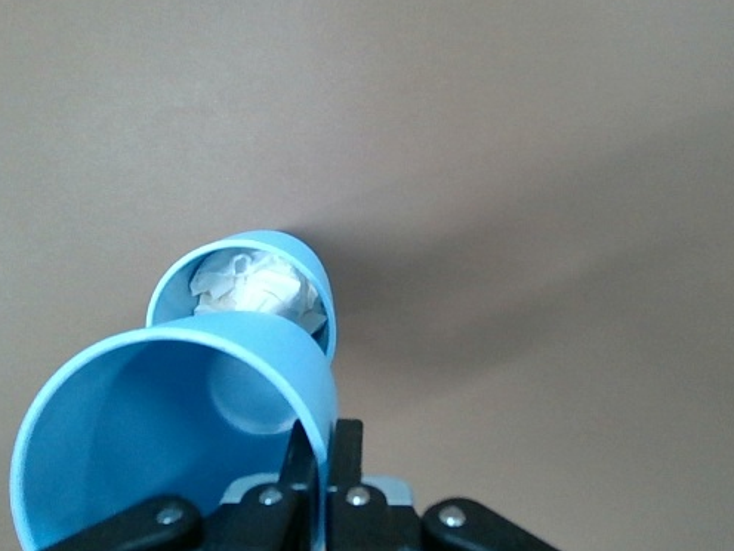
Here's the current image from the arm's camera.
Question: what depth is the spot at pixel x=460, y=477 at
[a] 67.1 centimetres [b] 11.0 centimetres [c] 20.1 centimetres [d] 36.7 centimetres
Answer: [d] 36.7 centimetres

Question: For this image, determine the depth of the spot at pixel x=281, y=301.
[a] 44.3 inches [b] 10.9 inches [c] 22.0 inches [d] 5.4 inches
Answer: [b] 10.9 inches

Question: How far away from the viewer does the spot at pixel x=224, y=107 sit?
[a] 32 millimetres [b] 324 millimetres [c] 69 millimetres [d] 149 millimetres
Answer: [b] 324 millimetres

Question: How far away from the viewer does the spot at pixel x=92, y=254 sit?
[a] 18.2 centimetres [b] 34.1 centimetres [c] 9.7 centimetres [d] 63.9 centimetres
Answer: [b] 34.1 centimetres

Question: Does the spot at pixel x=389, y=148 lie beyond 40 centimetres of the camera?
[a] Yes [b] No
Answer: [b] No

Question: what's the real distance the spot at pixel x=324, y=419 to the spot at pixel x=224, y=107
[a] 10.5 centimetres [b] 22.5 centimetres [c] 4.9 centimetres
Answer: [b] 22.5 centimetres

